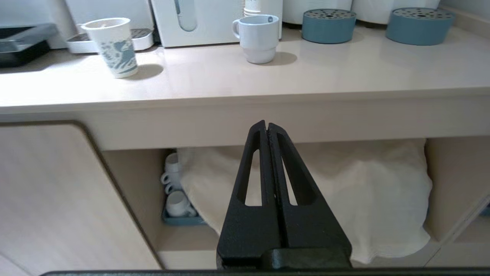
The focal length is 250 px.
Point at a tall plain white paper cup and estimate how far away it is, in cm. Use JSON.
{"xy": [108, 31], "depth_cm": 40.3}
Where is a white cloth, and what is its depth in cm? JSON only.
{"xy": [371, 178], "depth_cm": 65.9}
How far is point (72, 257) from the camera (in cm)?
68.8
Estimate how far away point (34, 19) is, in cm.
56.5
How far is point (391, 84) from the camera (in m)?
0.40
